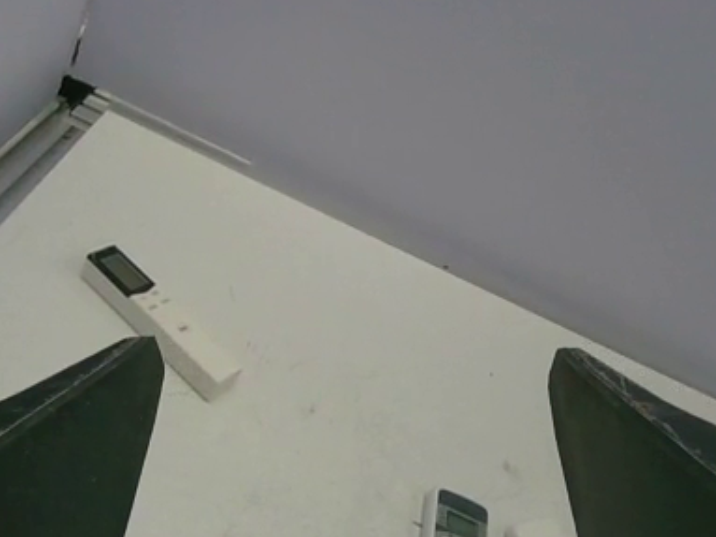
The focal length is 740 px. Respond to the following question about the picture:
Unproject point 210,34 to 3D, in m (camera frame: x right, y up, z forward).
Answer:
(-0.151, 0.240, 0.759)

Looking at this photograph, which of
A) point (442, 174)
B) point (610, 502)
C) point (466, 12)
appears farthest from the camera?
point (442, 174)

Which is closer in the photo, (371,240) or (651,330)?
(371,240)

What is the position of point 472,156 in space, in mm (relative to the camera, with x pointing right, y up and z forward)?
(125, 122, 803)

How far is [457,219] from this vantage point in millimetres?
854

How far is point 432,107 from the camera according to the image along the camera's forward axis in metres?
0.774

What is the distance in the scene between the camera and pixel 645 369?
906 mm

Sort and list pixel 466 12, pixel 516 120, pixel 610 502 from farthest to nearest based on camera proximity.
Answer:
pixel 516 120
pixel 466 12
pixel 610 502

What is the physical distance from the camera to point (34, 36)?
66.1 centimetres

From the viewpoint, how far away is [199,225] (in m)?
0.710

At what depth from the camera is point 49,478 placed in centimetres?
10.5

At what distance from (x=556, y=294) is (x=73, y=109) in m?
0.589

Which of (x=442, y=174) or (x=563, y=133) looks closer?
(x=563, y=133)

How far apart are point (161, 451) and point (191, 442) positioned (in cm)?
2.4

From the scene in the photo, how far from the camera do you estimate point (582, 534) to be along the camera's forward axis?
0.424ft

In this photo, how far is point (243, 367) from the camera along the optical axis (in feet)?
1.973

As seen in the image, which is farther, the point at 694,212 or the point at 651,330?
the point at 651,330

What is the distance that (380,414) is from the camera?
0.633 m

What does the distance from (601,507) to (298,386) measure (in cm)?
50.9

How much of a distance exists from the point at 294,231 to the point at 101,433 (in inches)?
25.78

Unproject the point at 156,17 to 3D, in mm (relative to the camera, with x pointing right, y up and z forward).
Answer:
(-206, 255, 755)

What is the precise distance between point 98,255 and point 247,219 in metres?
0.194

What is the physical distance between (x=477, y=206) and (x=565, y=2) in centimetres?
24.2
